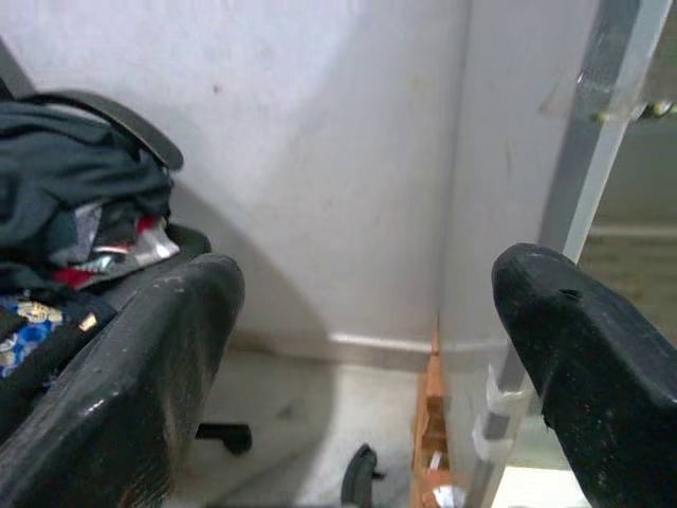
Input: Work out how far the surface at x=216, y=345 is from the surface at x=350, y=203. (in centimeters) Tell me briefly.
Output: Close to 73.9 centimeters.
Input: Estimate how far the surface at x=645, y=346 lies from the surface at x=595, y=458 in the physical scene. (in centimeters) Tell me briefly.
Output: 2.0 centimeters
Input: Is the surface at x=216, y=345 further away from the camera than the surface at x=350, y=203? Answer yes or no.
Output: No
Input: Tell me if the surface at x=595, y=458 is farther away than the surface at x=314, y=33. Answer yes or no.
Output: No
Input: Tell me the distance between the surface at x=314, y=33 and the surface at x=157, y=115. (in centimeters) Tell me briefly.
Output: 33.6 centimeters or so.
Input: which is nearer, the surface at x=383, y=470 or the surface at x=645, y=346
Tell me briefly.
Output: The surface at x=645, y=346 is closest.
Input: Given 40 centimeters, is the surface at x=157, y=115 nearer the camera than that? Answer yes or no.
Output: No
